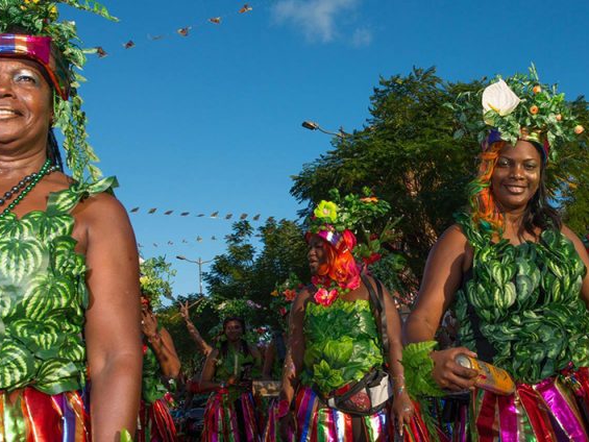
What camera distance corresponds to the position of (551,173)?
56.2ft

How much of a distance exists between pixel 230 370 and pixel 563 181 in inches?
391

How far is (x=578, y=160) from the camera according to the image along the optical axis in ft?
57.7

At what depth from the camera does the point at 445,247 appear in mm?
3481

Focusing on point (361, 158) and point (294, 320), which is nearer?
point (294, 320)

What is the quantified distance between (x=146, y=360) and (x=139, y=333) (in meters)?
5.78

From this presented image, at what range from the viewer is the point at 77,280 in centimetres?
216

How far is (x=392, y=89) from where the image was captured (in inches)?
771

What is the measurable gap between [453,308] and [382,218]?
1433 cm

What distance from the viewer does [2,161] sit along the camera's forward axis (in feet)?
7.95

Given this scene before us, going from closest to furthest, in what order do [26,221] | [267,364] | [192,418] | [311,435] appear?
1. [26,221]
2. [311,435]
3. [267,364]
4. [192,418]

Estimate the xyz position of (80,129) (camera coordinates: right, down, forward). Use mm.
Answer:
(-635, -273, 2515)

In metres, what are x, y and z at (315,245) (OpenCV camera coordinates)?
(0.18, 0.21, 7.06)

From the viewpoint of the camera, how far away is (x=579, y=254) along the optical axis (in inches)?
135

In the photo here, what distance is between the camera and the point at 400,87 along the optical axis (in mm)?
19428

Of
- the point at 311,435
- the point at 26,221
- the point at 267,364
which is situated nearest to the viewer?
the point at 26,221

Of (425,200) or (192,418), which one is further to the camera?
(425,200)

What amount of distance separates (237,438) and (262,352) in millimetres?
1312

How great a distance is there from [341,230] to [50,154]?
4.68 m

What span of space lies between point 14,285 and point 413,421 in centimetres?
379

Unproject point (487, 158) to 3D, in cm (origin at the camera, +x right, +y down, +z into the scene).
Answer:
(89, -29, 367)

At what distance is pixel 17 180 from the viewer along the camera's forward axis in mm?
2386
